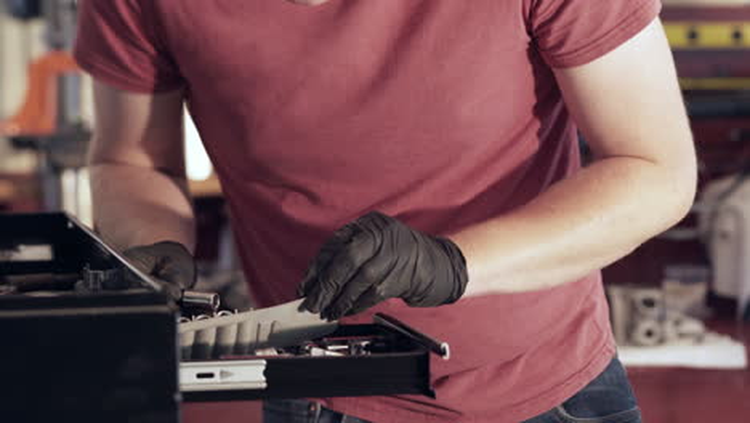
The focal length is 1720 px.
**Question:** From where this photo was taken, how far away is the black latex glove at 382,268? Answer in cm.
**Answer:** 159.2 cm

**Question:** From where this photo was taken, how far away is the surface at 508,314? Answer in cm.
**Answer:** 192.5 cm

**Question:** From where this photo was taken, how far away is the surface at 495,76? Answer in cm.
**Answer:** 182.9 cm

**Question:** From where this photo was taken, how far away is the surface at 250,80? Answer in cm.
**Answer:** 188.0 cm

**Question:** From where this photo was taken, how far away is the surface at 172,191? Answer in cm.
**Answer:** 215.5 cm

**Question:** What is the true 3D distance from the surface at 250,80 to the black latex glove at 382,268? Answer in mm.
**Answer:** 376 mm

